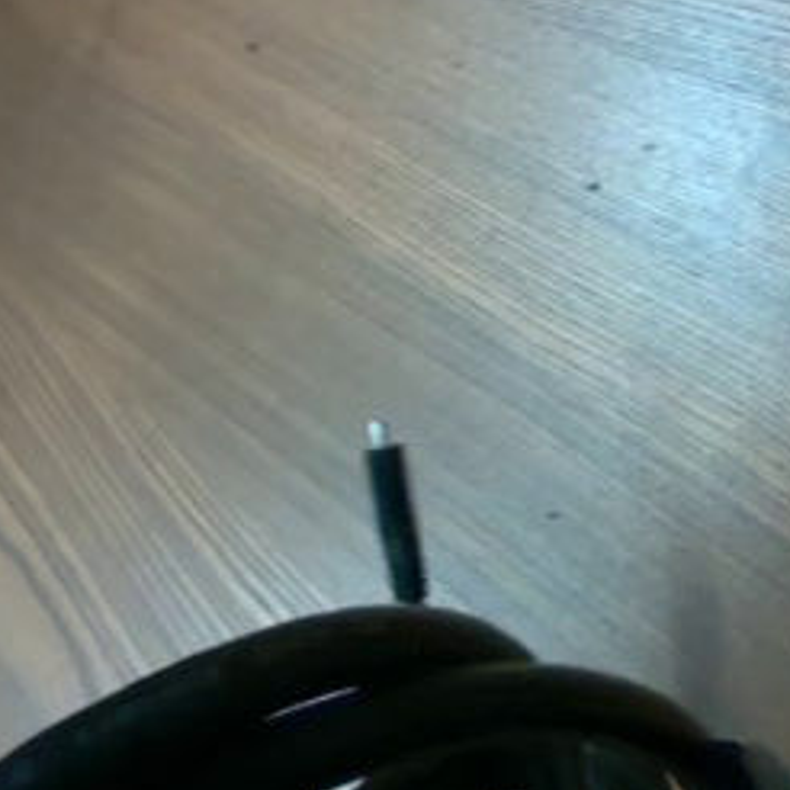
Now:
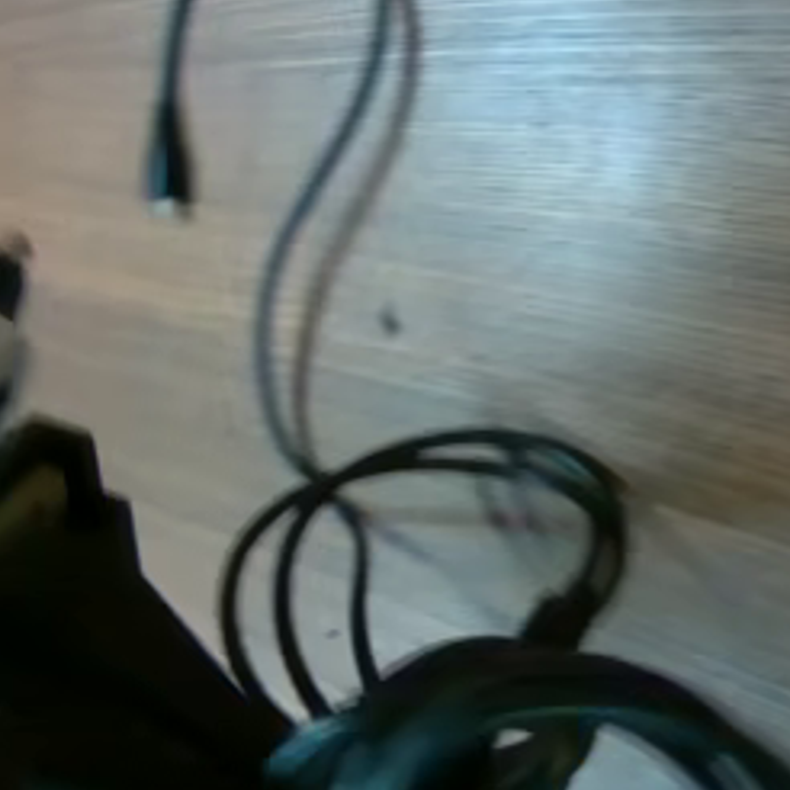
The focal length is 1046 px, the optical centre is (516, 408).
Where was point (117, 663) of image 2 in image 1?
moved
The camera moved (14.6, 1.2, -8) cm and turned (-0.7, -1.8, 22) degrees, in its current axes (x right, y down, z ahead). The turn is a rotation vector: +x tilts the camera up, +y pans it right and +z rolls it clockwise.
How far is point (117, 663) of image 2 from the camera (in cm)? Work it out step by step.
Same point in image 1: it moved, so can't triangulate
Depth by eye ≈ 17.5 cm
